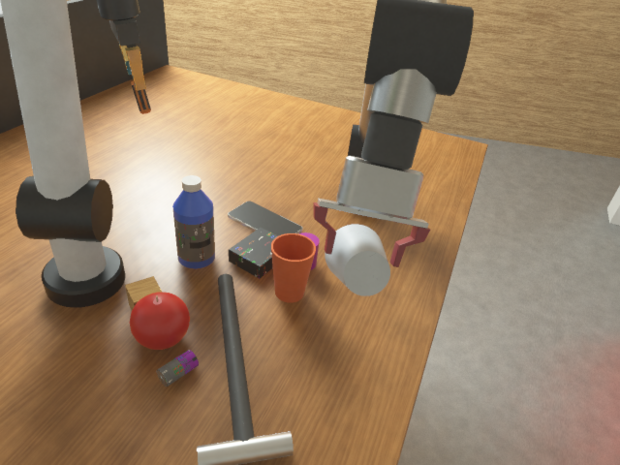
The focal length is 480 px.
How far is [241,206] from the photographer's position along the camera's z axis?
981 mm

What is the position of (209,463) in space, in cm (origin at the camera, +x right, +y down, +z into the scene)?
(-11.4, 26.3, 54.3)

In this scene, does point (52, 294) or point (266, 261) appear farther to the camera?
point (266, 261)

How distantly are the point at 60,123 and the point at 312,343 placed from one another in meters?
0.459

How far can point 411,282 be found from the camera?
85.2cm

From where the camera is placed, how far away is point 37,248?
0.836 meters

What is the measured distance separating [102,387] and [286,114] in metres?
0.964

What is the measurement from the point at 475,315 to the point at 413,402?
1.454 m

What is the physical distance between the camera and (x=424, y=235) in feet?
1.697

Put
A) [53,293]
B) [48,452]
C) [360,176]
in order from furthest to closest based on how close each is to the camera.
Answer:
[53,293] → [48,452] → [360,176]

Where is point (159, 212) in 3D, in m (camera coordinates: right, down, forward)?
(-0.301, -0.040, 0.953)

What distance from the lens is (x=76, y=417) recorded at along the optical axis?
594mm

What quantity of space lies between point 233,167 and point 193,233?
374 mm

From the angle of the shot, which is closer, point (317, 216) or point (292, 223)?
point (317, 216)

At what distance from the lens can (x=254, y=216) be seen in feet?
3.140

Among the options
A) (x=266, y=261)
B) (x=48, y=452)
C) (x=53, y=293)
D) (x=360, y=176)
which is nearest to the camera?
(x=360, y=176)

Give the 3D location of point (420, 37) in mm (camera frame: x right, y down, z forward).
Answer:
(102, -180, 439)

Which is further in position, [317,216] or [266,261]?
[266,261]

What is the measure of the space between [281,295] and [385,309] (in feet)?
0.570

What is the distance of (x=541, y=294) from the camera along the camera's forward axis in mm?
2135

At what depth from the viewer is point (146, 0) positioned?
146.6 centimetres

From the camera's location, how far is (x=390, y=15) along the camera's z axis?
17.39 inches

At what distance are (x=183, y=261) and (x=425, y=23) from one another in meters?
0.561
